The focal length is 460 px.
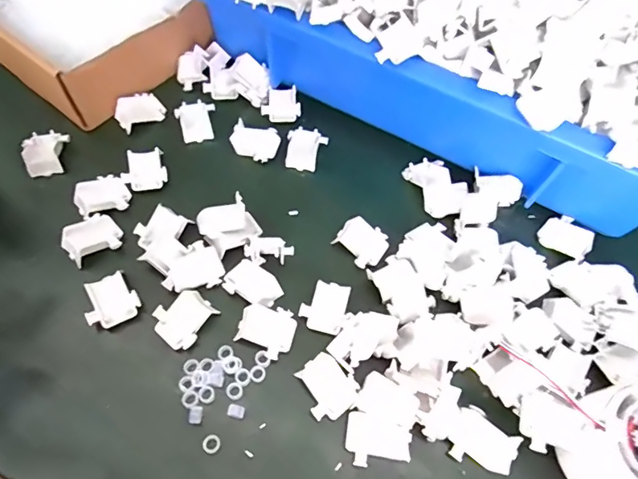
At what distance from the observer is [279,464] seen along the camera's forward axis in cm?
24.3

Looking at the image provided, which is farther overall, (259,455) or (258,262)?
(258,262)

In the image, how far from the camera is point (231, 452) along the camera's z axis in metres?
0.243

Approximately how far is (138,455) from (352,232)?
17.7 centimetres

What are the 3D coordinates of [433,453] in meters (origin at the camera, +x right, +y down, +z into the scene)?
(0.062, 0.116, 0.248)

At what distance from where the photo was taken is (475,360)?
0.270 m

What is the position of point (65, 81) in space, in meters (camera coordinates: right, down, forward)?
(-0.168, -0.104, 0.303)

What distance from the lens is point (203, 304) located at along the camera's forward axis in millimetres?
275

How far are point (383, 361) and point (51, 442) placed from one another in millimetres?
184

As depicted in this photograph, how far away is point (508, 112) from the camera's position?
26.0 centimetres

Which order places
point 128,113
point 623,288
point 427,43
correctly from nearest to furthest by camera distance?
point 427,43 → point 623,288 → point 128,113

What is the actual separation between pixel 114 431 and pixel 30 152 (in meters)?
0.199

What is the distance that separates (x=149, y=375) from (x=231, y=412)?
52mm

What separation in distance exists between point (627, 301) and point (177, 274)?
280mm

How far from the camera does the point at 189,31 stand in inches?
13.82

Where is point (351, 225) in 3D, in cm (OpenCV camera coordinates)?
(2.2, -0.9, 30.7)

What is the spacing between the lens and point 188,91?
1.202 feet

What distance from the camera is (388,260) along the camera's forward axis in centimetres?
29.7

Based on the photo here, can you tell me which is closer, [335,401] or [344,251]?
[335,401]

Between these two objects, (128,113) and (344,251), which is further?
(128,113)

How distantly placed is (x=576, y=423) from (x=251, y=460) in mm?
169

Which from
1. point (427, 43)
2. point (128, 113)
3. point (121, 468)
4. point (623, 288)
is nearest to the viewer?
point (121, 468)

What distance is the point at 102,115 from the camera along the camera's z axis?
34.3 cm
